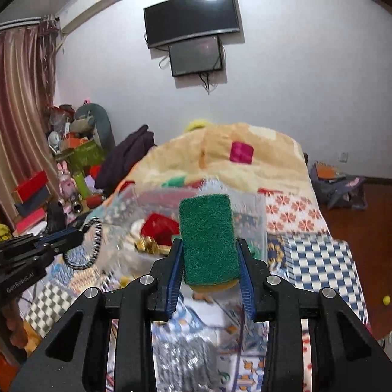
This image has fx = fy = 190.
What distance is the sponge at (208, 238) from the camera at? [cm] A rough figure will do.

11 centimeters.

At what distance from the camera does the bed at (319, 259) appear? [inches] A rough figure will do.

10 inches.

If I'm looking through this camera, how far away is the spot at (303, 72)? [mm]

999 millimeters.

